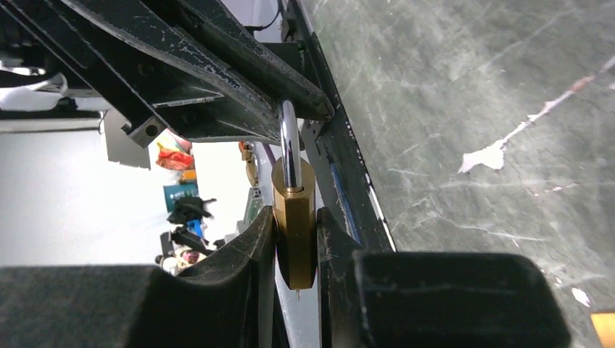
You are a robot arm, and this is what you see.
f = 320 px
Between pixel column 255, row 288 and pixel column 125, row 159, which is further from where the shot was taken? The more distant is pixel column 125, row 159.
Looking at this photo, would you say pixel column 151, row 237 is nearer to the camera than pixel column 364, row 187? No.
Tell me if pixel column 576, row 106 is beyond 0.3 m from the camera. No.
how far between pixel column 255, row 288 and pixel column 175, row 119 That's roughly 0.11 m.
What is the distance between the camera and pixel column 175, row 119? Pixel column 175, row 119 sits about 0.16 m away.
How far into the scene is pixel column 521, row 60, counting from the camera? About 0.16 m.
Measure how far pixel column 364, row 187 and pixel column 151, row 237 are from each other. ~2.73 m
